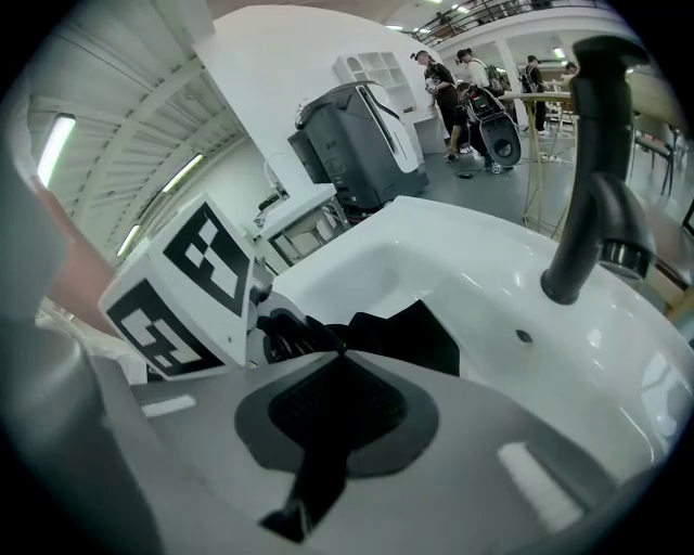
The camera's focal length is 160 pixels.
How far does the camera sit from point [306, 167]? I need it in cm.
147.5
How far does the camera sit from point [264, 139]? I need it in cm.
119.8
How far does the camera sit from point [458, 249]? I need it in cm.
19.4
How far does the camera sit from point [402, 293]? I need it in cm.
31.6
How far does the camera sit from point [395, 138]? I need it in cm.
103.5
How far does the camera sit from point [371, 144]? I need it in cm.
101.0
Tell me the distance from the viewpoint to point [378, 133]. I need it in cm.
98.3
